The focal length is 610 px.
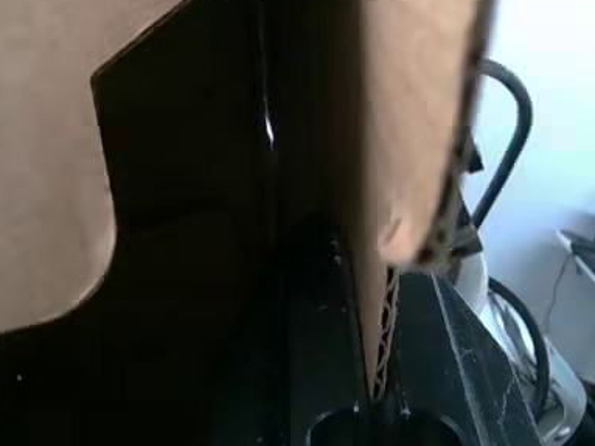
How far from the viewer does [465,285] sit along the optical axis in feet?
0.825

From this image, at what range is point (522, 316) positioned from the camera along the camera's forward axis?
0.296 m

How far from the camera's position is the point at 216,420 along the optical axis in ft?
0.208

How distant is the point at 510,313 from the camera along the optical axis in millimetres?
294

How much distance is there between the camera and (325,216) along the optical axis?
8.6 centimetres

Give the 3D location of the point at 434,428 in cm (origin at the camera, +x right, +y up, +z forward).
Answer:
(1.4, -2.0, 6.3)

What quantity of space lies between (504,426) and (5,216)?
2.10 inches

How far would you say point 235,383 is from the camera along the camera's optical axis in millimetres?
66

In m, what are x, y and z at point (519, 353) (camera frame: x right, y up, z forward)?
(0.101, -0.059, 0.287)

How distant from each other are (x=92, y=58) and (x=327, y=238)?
39mm

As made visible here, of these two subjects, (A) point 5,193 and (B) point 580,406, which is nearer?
(A) point 5,193

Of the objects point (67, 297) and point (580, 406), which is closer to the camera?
point (67, 297)

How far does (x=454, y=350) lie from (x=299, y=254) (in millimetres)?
22

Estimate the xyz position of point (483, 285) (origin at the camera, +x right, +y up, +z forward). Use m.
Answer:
(0.078, -0.026, 0.261)

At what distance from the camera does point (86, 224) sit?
0.057 m

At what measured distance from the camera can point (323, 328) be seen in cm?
7.0

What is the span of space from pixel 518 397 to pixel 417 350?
0.46 inches

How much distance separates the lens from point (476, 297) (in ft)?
0.838

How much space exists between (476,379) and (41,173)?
50 millimetres

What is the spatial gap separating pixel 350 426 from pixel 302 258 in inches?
0.85
